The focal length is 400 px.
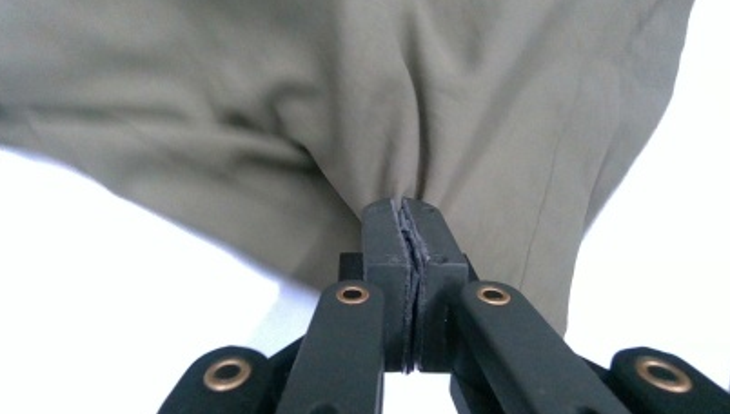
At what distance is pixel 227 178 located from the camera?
0.14 meters

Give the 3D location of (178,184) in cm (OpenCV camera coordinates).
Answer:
(-6.4, -0.8, 13.4)

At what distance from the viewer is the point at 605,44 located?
178mm

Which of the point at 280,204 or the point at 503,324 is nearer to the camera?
the point at 503,324

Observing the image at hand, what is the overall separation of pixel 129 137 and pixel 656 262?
19.4 centimetres

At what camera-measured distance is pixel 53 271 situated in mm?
132

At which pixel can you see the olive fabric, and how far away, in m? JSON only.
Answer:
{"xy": [342, 98], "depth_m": 0.128}

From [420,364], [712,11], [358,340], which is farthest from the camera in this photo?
[712,11]

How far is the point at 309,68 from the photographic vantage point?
0.13m

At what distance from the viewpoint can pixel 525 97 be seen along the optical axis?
16.0 cm

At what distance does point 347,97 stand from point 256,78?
0.03 m

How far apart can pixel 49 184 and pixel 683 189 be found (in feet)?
0.82

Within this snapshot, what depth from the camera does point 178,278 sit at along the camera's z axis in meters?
0.13

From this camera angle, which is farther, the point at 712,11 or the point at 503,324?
the point at 712,11

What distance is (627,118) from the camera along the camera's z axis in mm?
170

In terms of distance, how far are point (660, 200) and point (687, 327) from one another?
1.97 inches

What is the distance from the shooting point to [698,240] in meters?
0.15

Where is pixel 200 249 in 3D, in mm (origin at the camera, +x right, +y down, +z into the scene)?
(-58, 15, 139)
